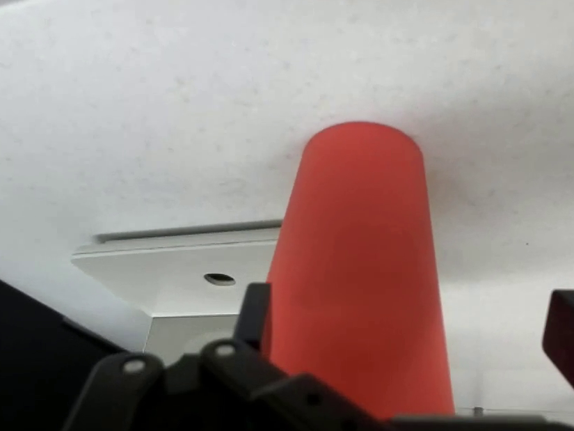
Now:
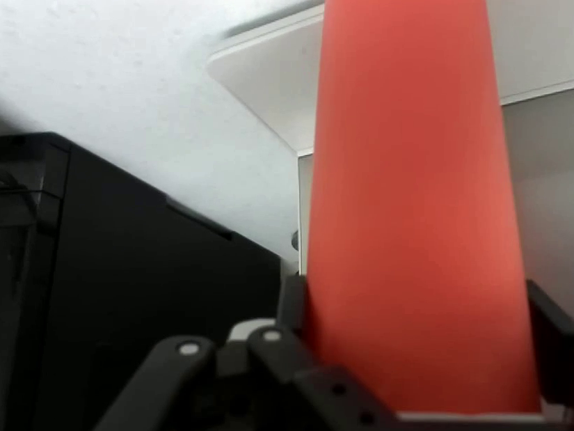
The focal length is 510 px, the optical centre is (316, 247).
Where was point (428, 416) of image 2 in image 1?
on the gripper
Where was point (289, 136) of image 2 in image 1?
[145, 305]
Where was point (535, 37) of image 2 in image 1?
hidden
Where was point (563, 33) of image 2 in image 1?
hidden
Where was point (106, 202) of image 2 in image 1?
[3, 321]
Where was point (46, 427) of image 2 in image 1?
out of view
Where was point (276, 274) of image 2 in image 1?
hidden
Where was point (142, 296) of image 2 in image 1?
[13, 401]
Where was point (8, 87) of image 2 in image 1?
out of view
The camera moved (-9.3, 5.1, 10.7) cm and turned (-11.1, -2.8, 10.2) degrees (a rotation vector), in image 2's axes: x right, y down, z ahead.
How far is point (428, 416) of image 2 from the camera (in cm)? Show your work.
In image 1: it moves with the camera, so can't triangulate
Depth by eye ≈ 10.0 cm
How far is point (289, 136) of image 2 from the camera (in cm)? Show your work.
In image 1: (145, 305)
Lens distortion: small
With the camera's turn undone = (145, 305) rotated by (11.1, 2.8, -10.2) degrees = (177, 233)
Parallax in x = 177 − 289 = -112 px
Pixels from centre = 177 − 316 = -139 px
Depth = (focal length × move right − pixels from centre × move ahead) / parallax = (510 × (-9.3) − (-139) × 10.7) / (-112) = (-4743 − (-1487.3)) / (-112) = -3255.7 / (-112) = 29.1 cm
